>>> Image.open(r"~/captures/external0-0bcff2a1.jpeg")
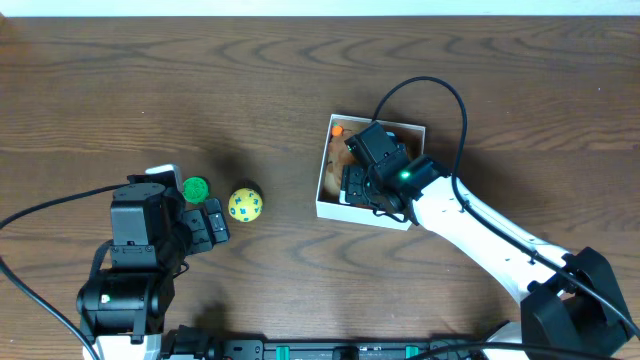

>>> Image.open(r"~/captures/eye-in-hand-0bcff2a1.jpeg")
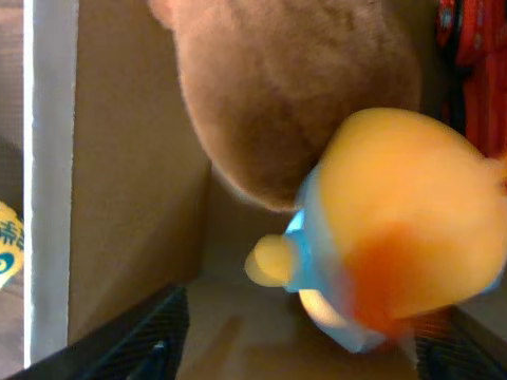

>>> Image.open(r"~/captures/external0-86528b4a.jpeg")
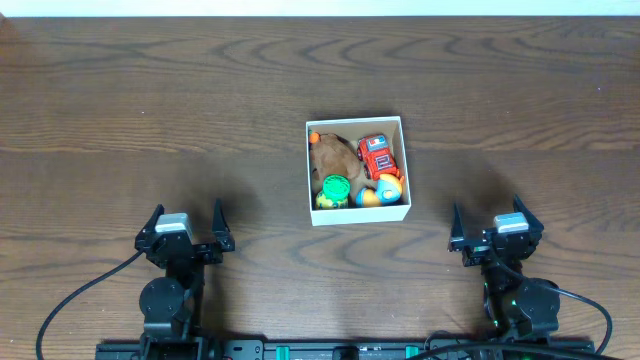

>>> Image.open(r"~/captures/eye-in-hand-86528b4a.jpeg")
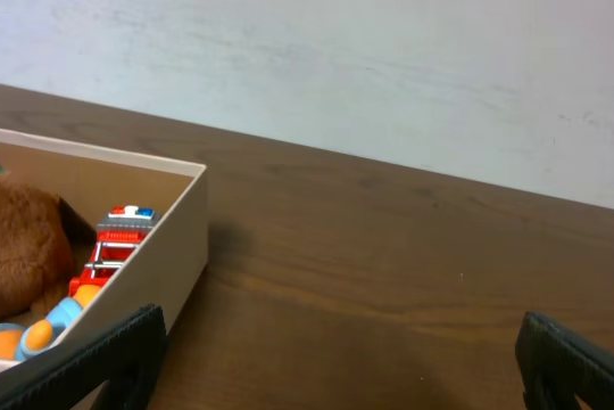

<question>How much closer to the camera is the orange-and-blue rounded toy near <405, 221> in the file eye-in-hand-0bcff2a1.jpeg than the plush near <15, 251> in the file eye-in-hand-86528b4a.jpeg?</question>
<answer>16.6 cm</answer>
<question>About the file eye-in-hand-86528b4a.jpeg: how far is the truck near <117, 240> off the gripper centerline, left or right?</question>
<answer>left by 15.1 cm</answer>
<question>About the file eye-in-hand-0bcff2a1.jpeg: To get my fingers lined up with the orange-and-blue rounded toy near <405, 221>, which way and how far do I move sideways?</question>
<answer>right by 2.3 cm</answer>
